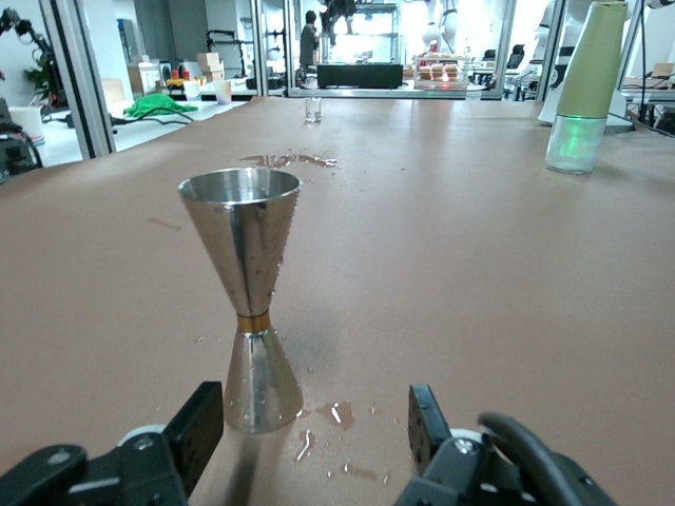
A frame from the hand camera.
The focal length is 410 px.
Please tell me the depth of the spot at pixel <324, 119> as seen from the camera. Roughly is fine. Tell me briefly. Somewhere near 1.16 metres.
Tell me the distance from the viewpoint to the spot at pixel <274, 153>. Roughly is fine. Tell me briefly. 0.76 metres from the camera.
How far off is the spot at pixel <516, 450> from whoever took this picture? Roughly is fine. Tell me briefly. I'd say 0.11 metres.
Between the spot at pixel <274, 153> and the spot at pixel <56, 345>, what's the distance? Roughly is fine. Tell me briefly. About 0.57 metres apart.
Between the spot at pixel <624, 480> and the spot at pixel <56, 345>, which is nearer the lens? Tell me briefly. The spot at pixel <624, 480>.
What distance is the spot at pixel <659, 346> from the camera at? Roughly is fine. Tell me briefly. Roughly 0.26 metres from the viewpoint.
How far back from the lens is the spot at pixel <336, 216>? Roughly is fine. Tell me briefly. Roughly 0.46 metres.
